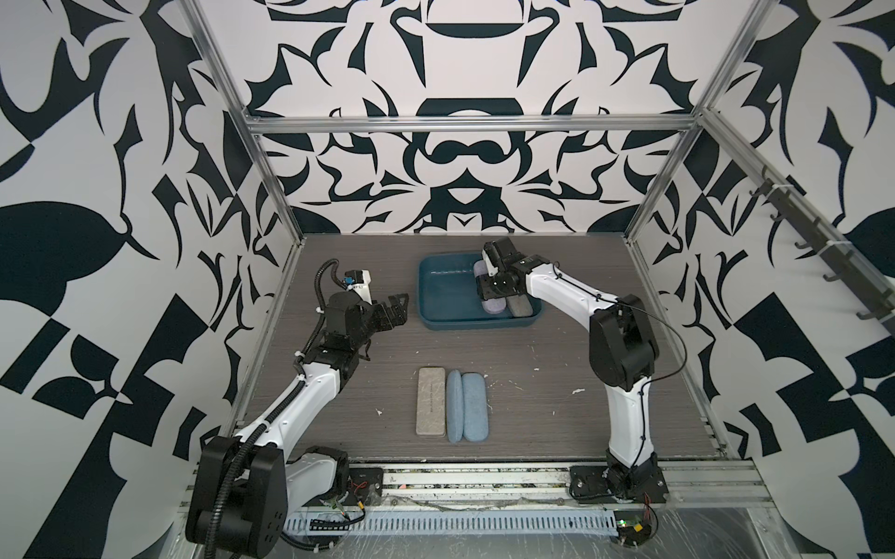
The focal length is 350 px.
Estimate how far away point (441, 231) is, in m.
1.265
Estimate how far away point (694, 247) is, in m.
0.978
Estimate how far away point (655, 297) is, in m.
1.139
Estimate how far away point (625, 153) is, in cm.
104.1
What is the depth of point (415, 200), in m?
1.163
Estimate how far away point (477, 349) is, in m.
0.972
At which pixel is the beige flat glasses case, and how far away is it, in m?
(430, 401), 0.839 m
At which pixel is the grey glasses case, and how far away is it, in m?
(519, 305), 1.014 m
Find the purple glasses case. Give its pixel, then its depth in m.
(492, 306), 0.950 m
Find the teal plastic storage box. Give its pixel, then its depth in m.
(449, 298), 1.042 m
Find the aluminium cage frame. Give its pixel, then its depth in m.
(533, 119), 0.973 m
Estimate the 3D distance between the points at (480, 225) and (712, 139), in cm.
67.6
